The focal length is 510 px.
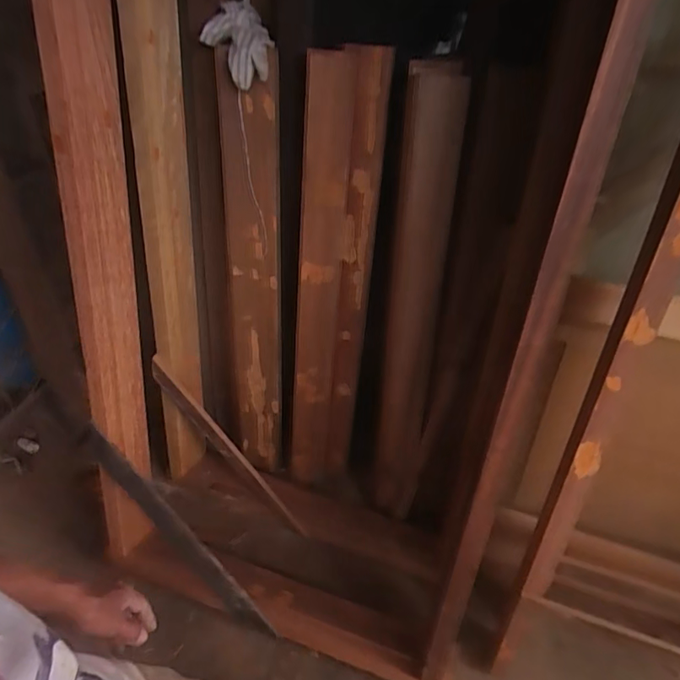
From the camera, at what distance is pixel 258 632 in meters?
1.273

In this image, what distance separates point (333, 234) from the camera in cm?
124.9

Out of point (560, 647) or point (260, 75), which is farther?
point (560, 647)

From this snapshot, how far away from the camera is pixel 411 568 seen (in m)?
1.391

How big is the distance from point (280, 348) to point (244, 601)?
63.6 centimetres

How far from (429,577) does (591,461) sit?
0.676 meters

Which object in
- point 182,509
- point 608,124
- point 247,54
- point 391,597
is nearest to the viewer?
point 608,124

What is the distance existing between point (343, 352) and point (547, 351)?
53.1cm

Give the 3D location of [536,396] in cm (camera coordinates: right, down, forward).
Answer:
(48.4, 14.0, 125.4)

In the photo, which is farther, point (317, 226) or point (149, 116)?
point (317, 226)

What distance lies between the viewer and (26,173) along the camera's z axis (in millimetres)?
1433

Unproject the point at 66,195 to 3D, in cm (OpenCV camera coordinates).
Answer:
(-50.8, -26.9, 94.7)

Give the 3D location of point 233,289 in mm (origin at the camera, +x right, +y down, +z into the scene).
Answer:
(-283, -133, 1353)

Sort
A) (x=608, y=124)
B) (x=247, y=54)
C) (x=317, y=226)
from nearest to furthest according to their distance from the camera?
(x=608, y=124)
(x=247, y=54)
(x=317, y=226)

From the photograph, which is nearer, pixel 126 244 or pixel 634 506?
pixel 126 244

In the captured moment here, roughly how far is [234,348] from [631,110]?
3.590 feet

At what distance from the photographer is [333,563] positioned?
4.717 feet

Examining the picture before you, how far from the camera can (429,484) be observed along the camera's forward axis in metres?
1.513

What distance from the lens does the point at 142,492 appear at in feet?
4.045

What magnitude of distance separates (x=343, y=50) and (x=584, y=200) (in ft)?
1.941

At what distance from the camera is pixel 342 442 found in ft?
5.081

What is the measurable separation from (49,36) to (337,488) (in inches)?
51.15

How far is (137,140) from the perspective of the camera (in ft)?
3.539
